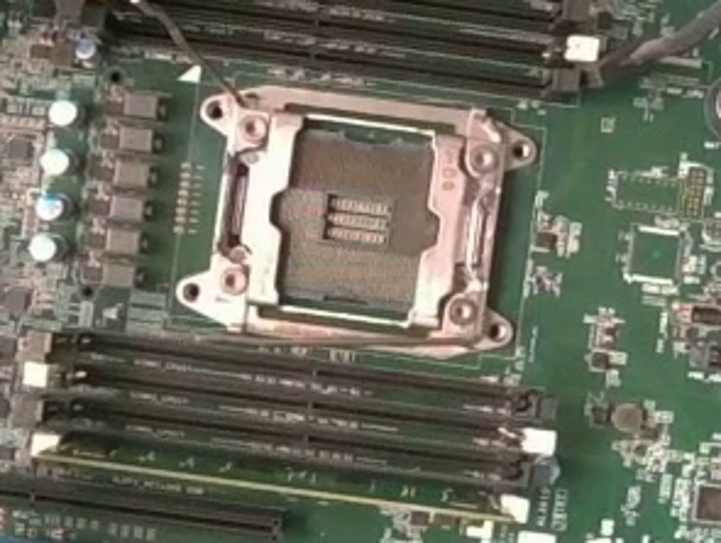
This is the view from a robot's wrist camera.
Looking through the camera, the circuit board at <661, 299> is about 29.7 cm away.
From where the picture was taken, the green motherboard at <389, 326> is about 29.4 cm away.
The distance from the camera to point <94, 316> is 29.7 cm.
Point <25, 402> lies at roughly 27.8 cm from the camera.
The estimated distance from the green motherboard at <389, 326> to the circuit board at <661, 299> is 8.4 cm.
